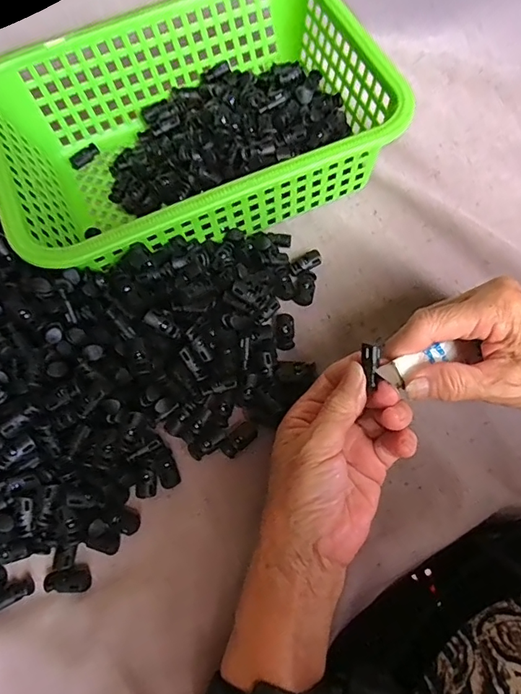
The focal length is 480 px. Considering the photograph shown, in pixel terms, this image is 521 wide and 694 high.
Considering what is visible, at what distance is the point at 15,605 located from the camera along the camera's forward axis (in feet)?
0.990

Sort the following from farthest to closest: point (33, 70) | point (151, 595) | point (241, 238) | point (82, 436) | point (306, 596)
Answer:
point (33, 70) → point (241, 238) → point (82, 436) → point (151, 595) → point (306, 596)

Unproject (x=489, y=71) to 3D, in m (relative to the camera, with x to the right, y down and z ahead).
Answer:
(0.223, -0.262, 0.471)

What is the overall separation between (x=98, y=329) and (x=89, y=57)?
0.819 feet

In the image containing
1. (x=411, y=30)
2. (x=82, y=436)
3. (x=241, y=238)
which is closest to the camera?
(x=82, y=436)

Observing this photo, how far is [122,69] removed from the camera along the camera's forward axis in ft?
1.513

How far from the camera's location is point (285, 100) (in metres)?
0.415

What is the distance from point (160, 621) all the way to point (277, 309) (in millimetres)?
231

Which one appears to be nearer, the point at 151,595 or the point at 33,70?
the point at 151,595

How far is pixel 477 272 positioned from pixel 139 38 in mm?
344

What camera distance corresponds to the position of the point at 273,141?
40.4 cm

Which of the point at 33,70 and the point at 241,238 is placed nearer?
the point at 241,238

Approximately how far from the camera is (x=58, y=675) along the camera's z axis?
26.8 cm

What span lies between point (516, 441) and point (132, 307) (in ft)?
0.920

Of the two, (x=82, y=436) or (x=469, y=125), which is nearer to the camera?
(x=82, y=436)

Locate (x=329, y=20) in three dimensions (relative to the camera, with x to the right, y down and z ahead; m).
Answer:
(0.061, -0.266, 0.426)

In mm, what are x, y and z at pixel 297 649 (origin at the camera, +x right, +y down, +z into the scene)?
(20, 162, 236)

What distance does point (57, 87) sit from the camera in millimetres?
457

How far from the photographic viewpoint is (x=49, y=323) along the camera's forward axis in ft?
1.138

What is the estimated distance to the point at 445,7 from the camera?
0.540m

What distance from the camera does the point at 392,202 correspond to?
16.28 inches

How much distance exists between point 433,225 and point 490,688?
33.3 centimetres

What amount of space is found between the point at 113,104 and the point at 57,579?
403 mm
